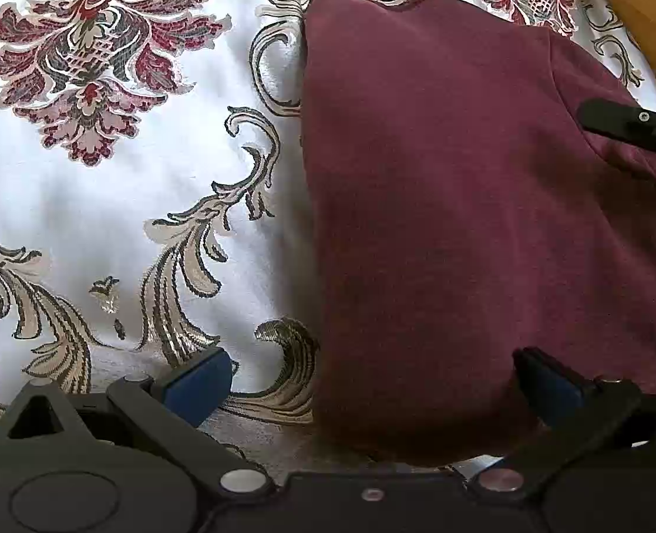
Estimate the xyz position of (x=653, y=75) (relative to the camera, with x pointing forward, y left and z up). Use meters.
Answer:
(0.318, -0.320, 0.190)

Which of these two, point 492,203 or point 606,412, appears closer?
point 606,412

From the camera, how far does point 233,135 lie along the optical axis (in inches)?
8.87

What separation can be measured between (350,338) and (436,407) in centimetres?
3.6

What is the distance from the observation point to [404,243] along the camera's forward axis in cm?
15.2

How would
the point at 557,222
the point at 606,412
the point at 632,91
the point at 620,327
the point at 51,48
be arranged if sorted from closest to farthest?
the point at 606,412 → the point at 620,327 → the point at 557,222 → the point at 51,48 → the point at 632,91

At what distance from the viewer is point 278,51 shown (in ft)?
0.81

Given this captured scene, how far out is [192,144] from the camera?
0.704 ft

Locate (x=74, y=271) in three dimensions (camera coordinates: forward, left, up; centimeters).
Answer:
(16.2, 10.6, -0.3)

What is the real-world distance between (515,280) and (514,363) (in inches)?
1.35

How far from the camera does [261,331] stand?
0.16 meters

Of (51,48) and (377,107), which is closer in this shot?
(377,107)

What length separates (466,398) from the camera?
129 mm

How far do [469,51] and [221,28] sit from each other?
0.491ft

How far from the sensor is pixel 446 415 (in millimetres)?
130

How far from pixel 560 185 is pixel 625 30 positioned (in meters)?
0.33

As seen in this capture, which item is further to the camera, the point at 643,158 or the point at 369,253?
the point at 643,158

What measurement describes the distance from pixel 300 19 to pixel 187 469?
0.27m

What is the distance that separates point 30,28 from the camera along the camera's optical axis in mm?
196

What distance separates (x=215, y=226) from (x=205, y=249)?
1.4cm

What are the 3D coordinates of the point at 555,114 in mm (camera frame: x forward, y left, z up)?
(198, -118, 80)

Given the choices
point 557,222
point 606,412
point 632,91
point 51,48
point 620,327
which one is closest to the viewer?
point 606,412

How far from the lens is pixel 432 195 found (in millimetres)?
157
